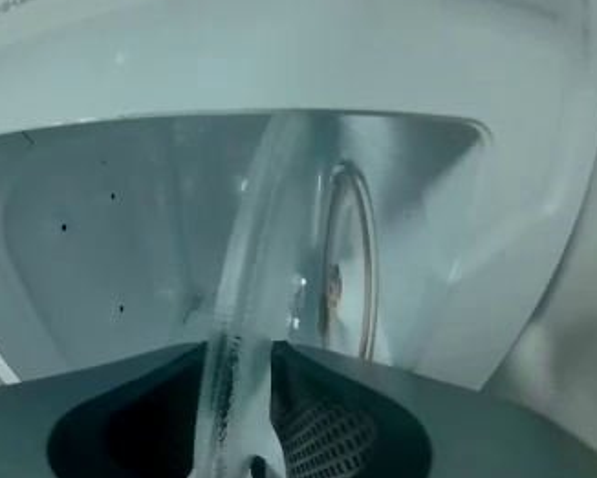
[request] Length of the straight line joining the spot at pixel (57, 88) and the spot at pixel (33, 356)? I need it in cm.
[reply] approx. 16.6 cm
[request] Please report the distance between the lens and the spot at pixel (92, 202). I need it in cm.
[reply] approx. 17.6 cm
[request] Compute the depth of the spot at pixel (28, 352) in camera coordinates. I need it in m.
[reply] approx. 0.109 m
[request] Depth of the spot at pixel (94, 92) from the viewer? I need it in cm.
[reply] approx. 3.6 cm
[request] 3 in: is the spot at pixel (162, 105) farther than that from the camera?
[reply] no
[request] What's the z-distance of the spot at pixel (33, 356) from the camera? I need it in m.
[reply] approx. 0.113 m
